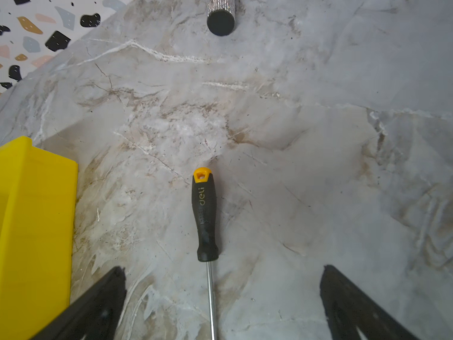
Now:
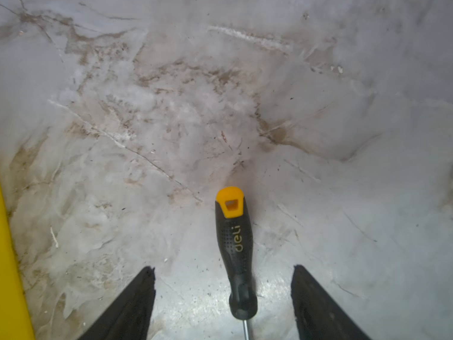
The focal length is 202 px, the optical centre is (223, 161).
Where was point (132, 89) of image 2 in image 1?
[157, 121]
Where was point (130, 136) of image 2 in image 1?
[152, 147]
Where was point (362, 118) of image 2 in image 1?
[293, 121]
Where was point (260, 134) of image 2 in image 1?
[228, 138]
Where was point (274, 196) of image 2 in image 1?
[235, 177]
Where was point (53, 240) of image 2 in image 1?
[97, 216]
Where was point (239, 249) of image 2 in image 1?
[202, 203]
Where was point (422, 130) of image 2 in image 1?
[336, 124]
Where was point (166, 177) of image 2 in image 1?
[169, 170]
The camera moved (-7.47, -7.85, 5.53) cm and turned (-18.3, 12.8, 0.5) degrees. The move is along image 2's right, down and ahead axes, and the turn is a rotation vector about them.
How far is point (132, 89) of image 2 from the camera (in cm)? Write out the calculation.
Match in image 1: (157, 121)
Lens distortion: small, but non-square pixels can throw off triangulation
Estimated depth ~ 17.4 cm
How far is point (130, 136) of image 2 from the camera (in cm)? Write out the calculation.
Match in image 1: (152, 147)
Lens distortion: small
Without the rotation = (152, 147) rotated by (18.3, -12.8, -0.5) degrees = (86, 73)
Parallax in y = 73 - 136 = -63 px
Pixels from centre = 73 - 161 = -88 px
Depth = (focal length * move down - pixels from centre * move ahead) / parallax = (202 * (-7.85) - (-88) * 5.53) / (-63) = (-1585.7 - (-486.64)) / (-63) = -1099.06 / (-63) = 17.4 cm
